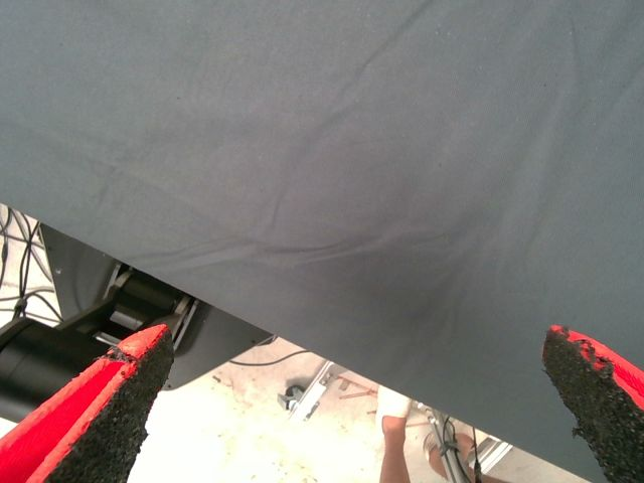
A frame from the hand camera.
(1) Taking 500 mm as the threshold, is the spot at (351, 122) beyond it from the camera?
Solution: No.
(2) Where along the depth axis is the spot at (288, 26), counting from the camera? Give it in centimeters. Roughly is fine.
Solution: 24 cm or so.
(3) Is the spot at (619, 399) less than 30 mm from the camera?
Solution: No.
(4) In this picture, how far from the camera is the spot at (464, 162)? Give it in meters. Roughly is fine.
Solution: The spot at (464, 162) sits about 0.27 m away.
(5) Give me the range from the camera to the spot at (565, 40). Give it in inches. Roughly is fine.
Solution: Maybe 10 in.
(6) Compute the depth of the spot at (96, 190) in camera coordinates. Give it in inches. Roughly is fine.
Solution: Roughly 10 in.
